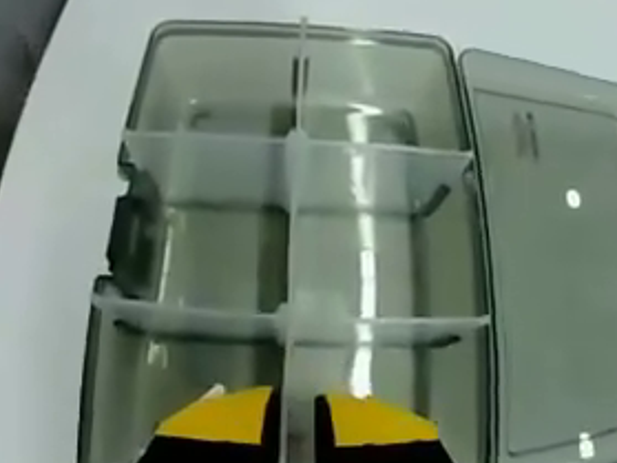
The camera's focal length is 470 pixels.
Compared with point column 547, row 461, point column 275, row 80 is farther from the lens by 0.06 m.
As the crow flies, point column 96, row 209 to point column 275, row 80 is 0.09 m.
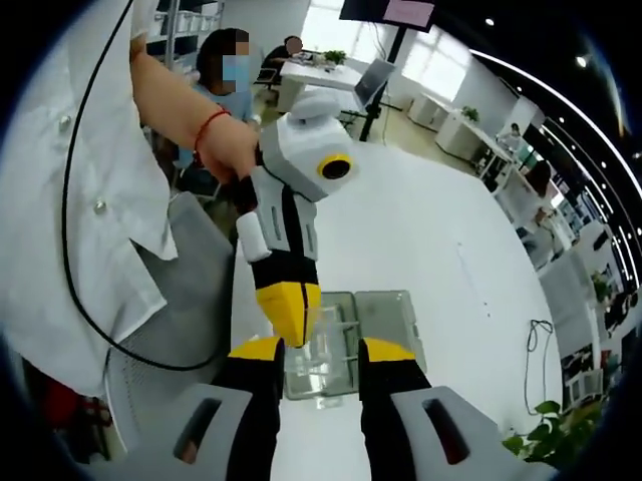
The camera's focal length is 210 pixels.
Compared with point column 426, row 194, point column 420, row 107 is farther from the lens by 2.82 m.
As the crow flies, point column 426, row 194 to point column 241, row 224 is 0.67 m.
